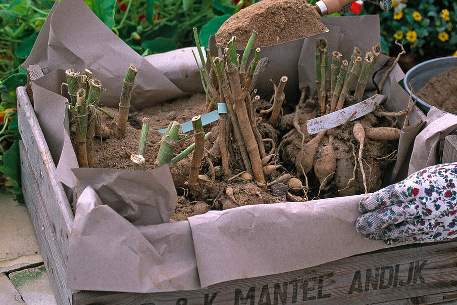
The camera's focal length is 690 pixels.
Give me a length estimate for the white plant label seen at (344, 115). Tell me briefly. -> Roughly 11.9 centimetres at its longest.
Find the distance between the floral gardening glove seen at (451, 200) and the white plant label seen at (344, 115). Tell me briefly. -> Best guess: 22.0 centimetres.
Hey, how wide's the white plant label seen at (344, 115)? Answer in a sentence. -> I'd estimate 2.0 centimetres.
